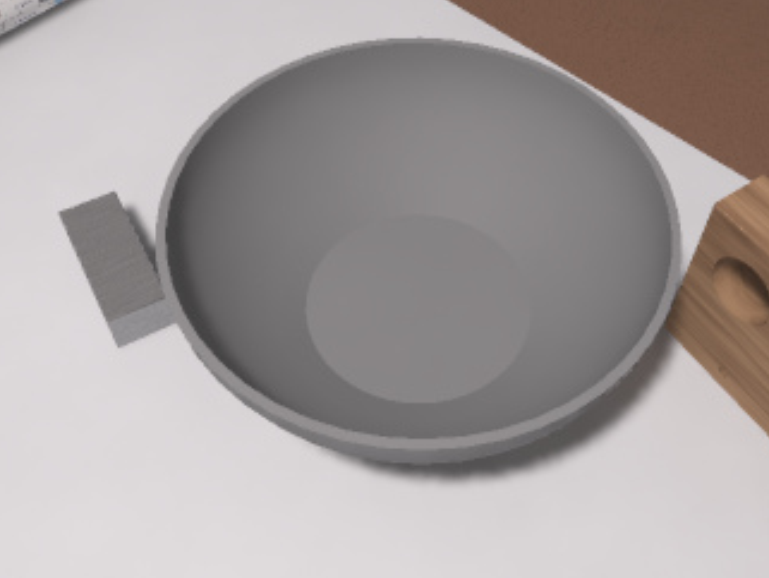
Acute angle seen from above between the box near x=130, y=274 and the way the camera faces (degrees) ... 28 deg
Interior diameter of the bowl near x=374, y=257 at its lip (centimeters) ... 23 cm
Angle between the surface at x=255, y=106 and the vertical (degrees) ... 11 deg
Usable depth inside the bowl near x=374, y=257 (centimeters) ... 8 cm
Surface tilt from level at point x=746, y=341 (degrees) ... 90 deg
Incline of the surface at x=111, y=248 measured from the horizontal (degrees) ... 0 deg
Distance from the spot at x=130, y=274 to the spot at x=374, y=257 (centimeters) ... 13 cm
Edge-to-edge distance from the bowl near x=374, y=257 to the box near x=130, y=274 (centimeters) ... 3 cm
